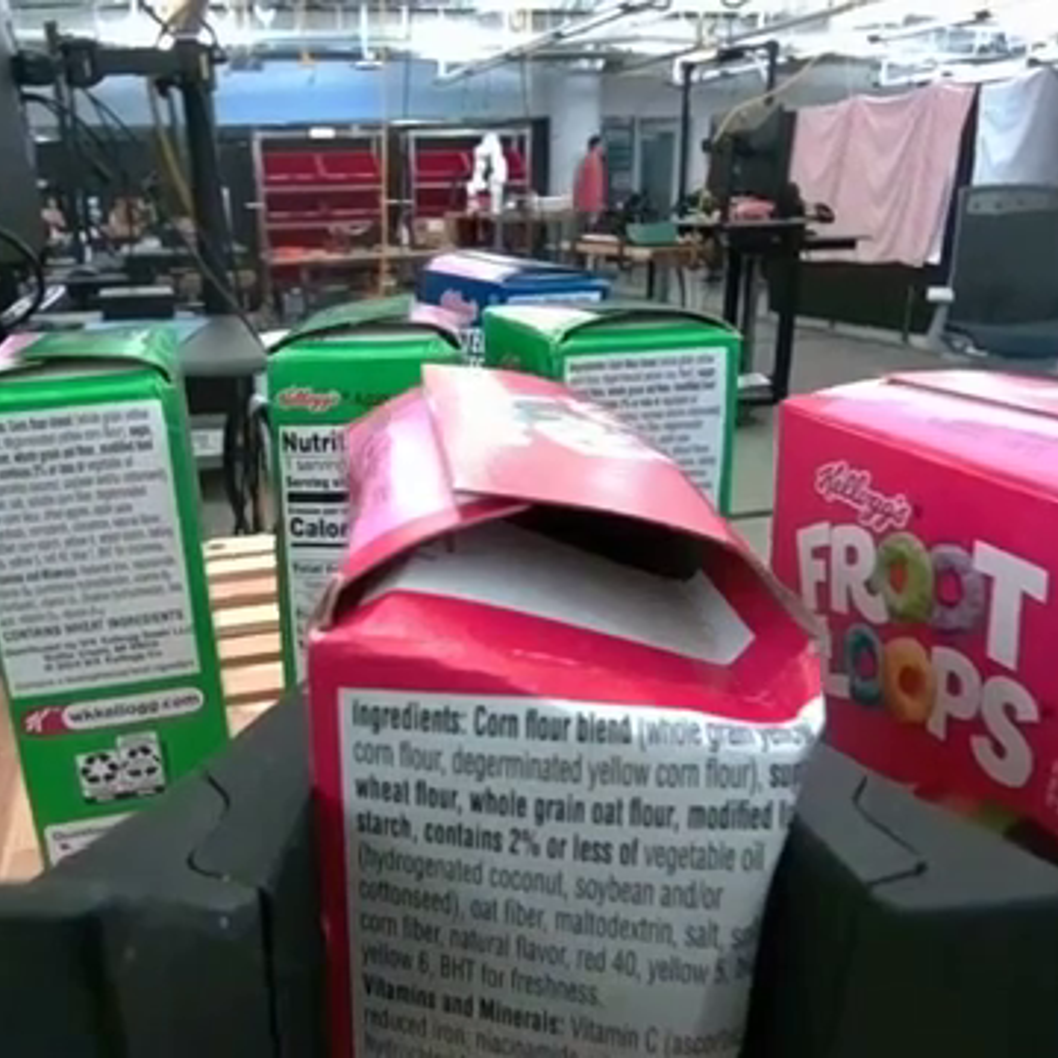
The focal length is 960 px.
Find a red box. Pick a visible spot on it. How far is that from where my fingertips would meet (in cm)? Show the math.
Where the fingertips would meet: at (498, 697), depth ≈ 10.9 cm
Red box: at (551, 768), depth ≈ 7.0 cm
Ahead = object depth - fingertip depth = 7.0 - 10.9 = -3.9 cm
Right of the fingertips ≈ 0.0 cm
Down from the fingertips ≈ -0.1 cm
Distance = √(ahead² + right² + down²) = √((-3.9)² + 0.0² + (-0.1)²) = 3.9 cm
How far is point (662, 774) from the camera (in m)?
0.069
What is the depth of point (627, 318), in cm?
21.1
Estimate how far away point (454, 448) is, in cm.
8.7
